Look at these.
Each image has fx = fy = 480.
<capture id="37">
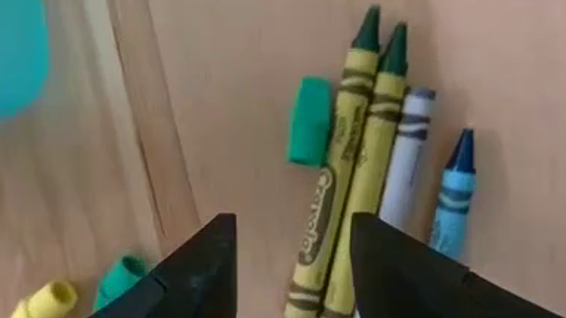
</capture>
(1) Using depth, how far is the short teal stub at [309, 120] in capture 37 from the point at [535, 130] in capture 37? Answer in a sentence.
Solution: distance from the short teal stub at [309, 120] in capture 37 to the point at [535, 130] in capture 37 is roughly 2.5 in
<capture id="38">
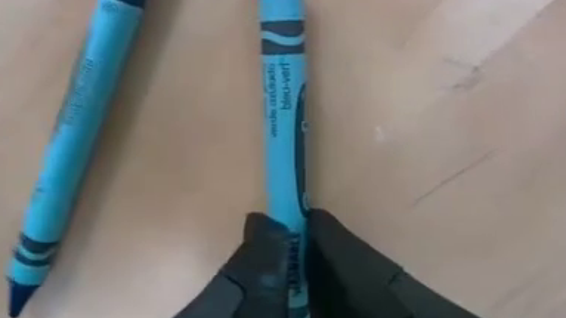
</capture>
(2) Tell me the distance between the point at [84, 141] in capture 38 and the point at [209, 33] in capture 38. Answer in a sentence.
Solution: The estimated distance from the point at [209, 33] in capture 38 to the point at [84, 141] in capture 38 is 1.2 in.
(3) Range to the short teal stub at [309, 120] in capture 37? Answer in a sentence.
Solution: From the lens, the short teal stub at [309, 120] in capture 37 is about 5.2 in away.
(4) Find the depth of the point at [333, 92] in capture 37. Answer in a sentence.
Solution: The point at [333, 92] in capture 37 lies at roughly 5.4 in from the camera.
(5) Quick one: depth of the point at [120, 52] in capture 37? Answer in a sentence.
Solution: Seen from the camera, the point at [120, 52] in capture 37 lies at a depth of 5.3 in.
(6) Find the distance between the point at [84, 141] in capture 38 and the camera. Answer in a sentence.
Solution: The camera sees the point at [84, 141] in capture 38 at a depth of 3.4 in.
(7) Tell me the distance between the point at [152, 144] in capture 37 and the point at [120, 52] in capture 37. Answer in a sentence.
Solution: The point at [120, 52] in capture 37 lies at a distance from the point at [152, 144] in capture 37 of about 1.1 in.
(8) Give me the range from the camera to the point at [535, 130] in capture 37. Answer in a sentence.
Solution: The depth of the point at [535, 130] in capture 37 is 5.4 in.
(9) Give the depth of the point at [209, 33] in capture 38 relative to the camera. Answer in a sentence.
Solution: The camera is separated from the point at [209, 33] in capture 38 by 3.3 in.
